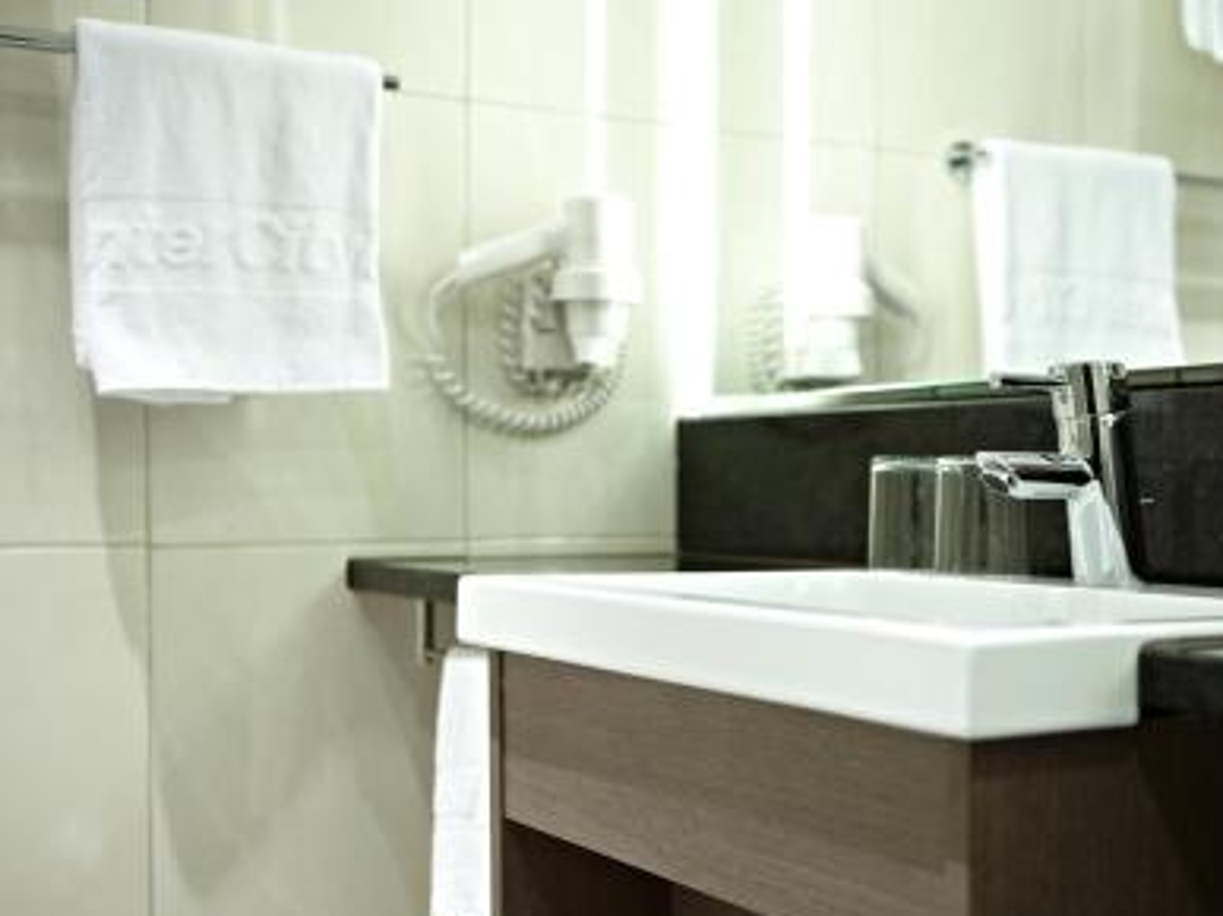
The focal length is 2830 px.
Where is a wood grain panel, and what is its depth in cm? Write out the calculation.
Position in the image: (750, 803)
Edges: (507, 721), (962, 879)
Size in pixels = sqrt((962 - 507)^2 + (879 - 721)^2) = 482 px
Real size: about 35.7 cm
Depth = focal length * real size / size in pixels = 2830 * 35.7 / 482 = 209.6 cm
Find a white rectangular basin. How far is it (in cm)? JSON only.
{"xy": [902, 639], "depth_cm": 191.1}
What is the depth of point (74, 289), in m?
2.685
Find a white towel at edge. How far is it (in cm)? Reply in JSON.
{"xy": [462, 791], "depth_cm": 274.4}
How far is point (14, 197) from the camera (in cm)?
274.6
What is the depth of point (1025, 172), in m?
2.748
